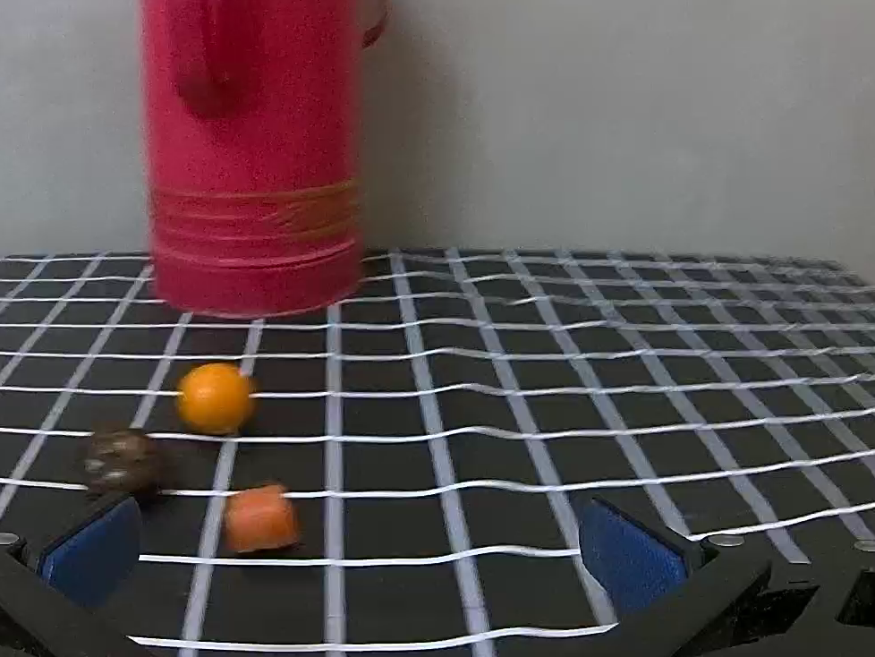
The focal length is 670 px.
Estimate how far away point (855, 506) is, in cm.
24.5
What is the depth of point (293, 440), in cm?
29.8
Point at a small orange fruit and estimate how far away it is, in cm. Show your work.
Pixel: (216, 396)
Opposite edges: (177, 398), (252, 398)
Size in pixels = 252 - 177 = 75 px
Physical size ~ 3.4 cm
Distance from the camera = focal length * physical size / size in pixels = 670 * 3.4 / 75 = 30.4 cm
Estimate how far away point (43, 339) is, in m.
0.380
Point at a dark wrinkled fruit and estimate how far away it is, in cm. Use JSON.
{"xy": [122, 460], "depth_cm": 24.8}
